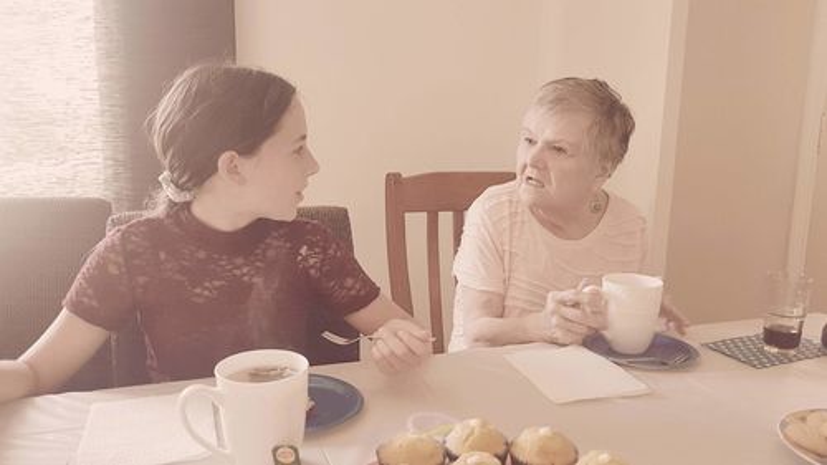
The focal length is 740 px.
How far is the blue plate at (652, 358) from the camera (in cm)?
125.8
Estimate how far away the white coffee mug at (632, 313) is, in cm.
121.9
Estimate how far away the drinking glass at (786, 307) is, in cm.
129.2
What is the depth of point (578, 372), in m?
1.146
